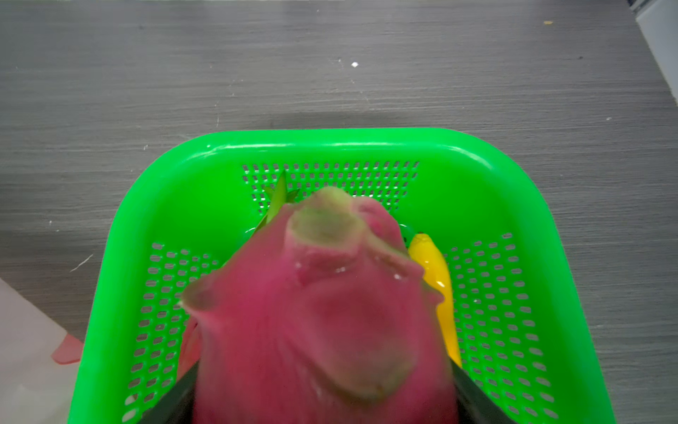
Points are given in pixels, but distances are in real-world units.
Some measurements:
**distance from pixel (262, 27) to pixel (219, 147)?**
9.8 inches

**How far from the camera would you say pixel (365, 157) is?**
6.5 inches

**distance from pixel (290, 95) to pixel (519, 90)?**
11.1 inches

